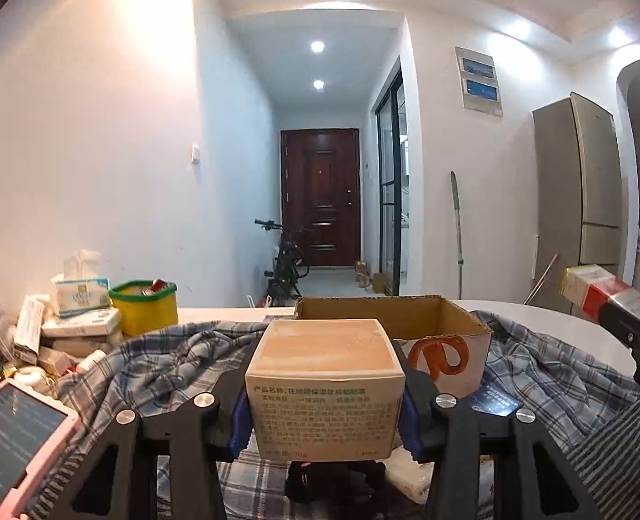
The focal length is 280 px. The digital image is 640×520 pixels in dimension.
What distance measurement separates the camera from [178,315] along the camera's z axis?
1.876 feet

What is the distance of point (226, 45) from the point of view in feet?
4.894

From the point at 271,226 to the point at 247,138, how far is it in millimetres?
869

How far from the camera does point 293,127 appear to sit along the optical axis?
4.067m

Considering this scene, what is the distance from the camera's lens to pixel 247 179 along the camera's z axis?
236.4cm

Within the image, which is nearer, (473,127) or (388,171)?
(473,127)

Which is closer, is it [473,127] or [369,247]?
[473,127]

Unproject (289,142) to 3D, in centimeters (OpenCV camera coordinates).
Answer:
(-47.8, -185.8, 411.4)

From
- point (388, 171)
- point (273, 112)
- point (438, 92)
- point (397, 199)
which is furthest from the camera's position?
point (273, 112)

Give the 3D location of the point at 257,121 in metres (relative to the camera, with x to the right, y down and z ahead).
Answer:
(-0.652, -1.464, 2.635)

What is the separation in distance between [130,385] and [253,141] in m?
2.651

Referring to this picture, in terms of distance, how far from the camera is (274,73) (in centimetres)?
256.1

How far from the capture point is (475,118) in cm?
145.5

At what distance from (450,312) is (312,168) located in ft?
13.589

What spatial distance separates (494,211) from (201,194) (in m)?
1.798

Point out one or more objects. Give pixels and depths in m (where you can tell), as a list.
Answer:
- open cardboard box (443, 327): 0.361 m
- yellow tub (146, 306): 0.428 m
- beige square box (325, 377): 0.079 m
- tissue pack (80, 292)

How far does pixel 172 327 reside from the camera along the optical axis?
39.2cm

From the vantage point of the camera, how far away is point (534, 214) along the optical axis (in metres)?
1.556
